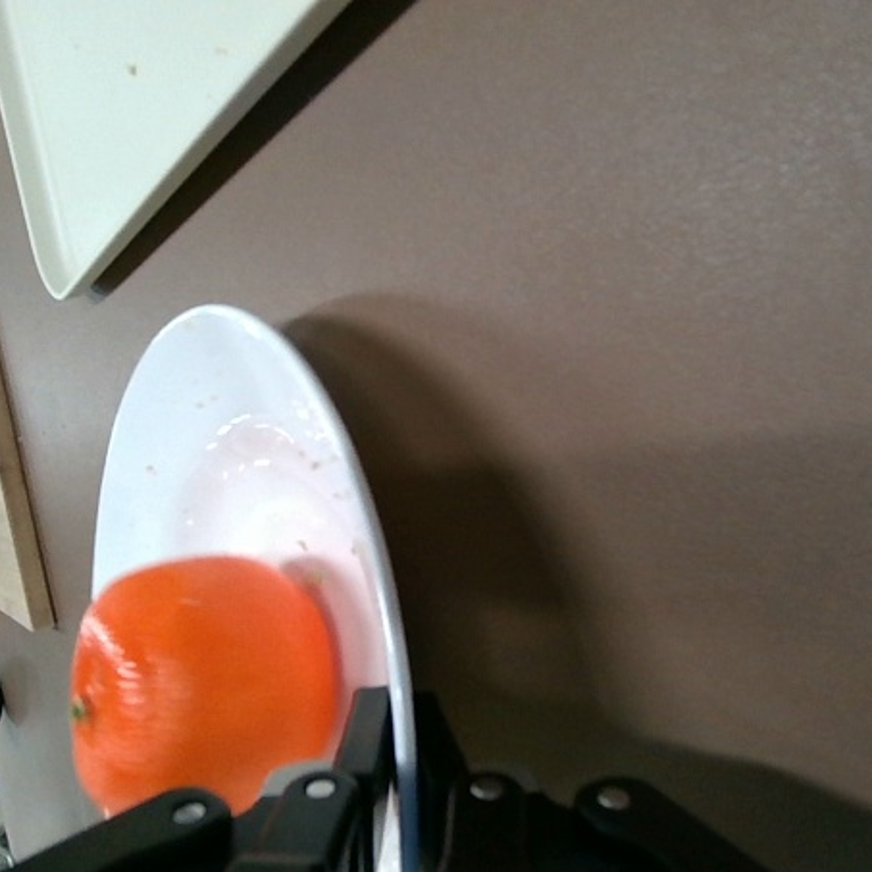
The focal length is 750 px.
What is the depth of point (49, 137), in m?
0.343
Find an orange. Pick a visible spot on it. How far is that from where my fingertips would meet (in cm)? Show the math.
Where the fingertips would meet: pixel (408, 736), depth: about 16.4 cm
Orange: pixel (206, 684), depth: about 18.3 cm
Ahead = object depth - fingertip depth = 18.3 - 16.4 = 1.9 cm
Right of the fingertips: about -5.1 cm
Down from the fingertips: about -0.6 cm
Straight-line distance = sqrt(ahead^2 + right^2 + down^2) = sqrt(1.9^2 + (-5.1)^2 + (-0.6)^2) = 5.5 cm
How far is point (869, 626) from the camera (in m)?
0.110
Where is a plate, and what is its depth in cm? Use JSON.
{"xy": [231, 457], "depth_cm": 23.3}
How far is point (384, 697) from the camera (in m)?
0.153
